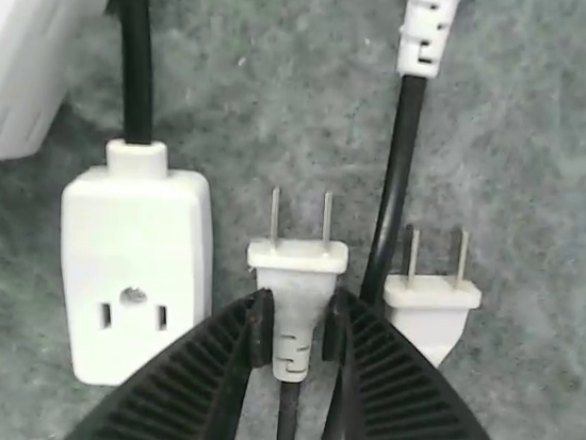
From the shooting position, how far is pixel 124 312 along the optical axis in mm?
105

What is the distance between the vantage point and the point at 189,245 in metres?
0.100

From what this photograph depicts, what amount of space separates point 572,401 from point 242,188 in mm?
113

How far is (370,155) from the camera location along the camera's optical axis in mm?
116

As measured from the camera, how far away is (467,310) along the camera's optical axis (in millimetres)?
118

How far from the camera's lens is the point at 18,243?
0.120 meters

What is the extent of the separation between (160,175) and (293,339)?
5.3 cm

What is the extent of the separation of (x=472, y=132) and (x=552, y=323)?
58 millimetres

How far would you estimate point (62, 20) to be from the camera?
3.65 inches

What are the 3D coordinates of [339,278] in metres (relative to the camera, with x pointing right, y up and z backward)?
(0.012, -0.015, -0.124)

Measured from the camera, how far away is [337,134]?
11.4cm

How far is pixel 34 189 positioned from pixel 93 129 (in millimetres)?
21

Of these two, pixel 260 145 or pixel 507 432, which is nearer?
pixel 260 145

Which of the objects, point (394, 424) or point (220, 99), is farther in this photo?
point (220, 99)

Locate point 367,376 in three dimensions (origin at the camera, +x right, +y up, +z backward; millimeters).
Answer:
(15, -31, -95)

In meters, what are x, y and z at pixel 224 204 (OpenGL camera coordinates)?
(-0.017, 0.004, -0.118)

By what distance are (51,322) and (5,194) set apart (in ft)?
0.113

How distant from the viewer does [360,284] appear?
4.94 inches

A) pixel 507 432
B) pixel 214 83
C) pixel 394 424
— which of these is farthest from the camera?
pixel 507 432

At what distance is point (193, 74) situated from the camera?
0.360ft

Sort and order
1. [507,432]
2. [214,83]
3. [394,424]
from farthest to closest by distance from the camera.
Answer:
[507,432]
[214,83]
[394,424]

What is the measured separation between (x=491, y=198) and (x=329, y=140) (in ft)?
0.142
